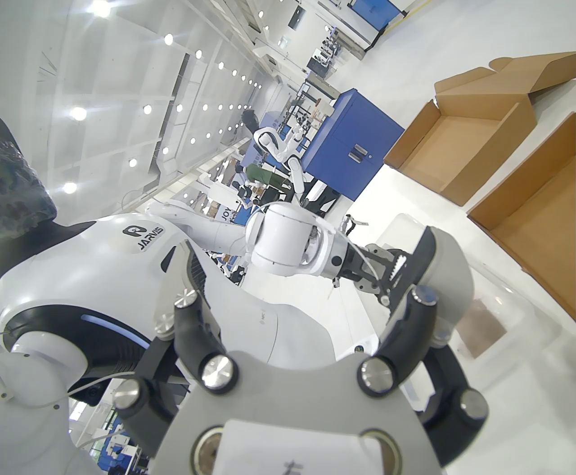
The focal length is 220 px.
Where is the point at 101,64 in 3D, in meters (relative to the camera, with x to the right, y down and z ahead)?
(-2.486, -2.022, 2.450)

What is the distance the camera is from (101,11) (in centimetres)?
211.0

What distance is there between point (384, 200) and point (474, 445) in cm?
59.0

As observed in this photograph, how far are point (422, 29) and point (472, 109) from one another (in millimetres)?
3828

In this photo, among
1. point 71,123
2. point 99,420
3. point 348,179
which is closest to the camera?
point 348,179

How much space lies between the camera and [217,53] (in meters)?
4.349

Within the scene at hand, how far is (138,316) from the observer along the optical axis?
301 mm

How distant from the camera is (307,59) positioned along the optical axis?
510.2 cm

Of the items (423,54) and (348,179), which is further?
(423,54)

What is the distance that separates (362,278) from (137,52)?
14.063ft

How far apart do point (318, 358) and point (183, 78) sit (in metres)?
5.209

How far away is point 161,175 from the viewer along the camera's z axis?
4.633 metres

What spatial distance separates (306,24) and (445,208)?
632.0cm

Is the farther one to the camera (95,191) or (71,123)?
(95,191)

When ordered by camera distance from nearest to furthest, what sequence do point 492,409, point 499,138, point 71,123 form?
1. point 492,409
2. point 499,138
3. point 71,123

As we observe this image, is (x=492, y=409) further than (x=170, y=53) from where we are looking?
No

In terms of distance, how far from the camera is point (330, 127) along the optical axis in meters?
1.389

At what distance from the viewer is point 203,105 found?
481.5 centimetres

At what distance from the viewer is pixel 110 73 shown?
2.640m

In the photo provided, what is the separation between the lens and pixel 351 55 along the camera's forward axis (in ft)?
16.123

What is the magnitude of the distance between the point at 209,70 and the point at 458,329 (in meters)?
5.737

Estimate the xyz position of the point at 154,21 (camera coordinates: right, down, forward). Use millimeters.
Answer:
(-2040, -2884, 2792)

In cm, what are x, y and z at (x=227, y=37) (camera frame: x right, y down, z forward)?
(-147.1, -400.7, 440.0)
